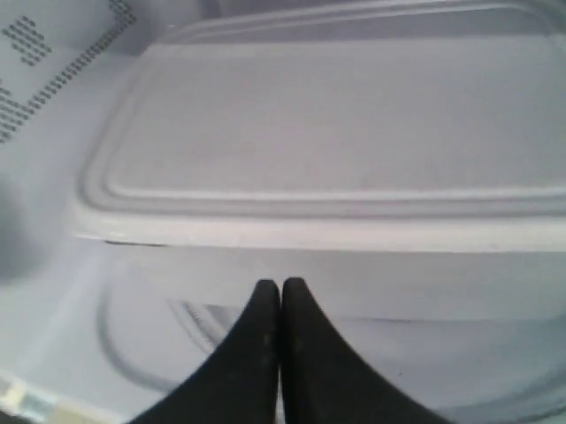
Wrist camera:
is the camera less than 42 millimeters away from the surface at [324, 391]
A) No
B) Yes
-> A
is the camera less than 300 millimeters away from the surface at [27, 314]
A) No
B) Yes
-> B
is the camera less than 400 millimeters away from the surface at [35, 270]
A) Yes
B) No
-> A
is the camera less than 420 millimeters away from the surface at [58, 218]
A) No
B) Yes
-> B
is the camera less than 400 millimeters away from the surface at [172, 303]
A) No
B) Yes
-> B
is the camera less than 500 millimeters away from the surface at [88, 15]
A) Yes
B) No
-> A
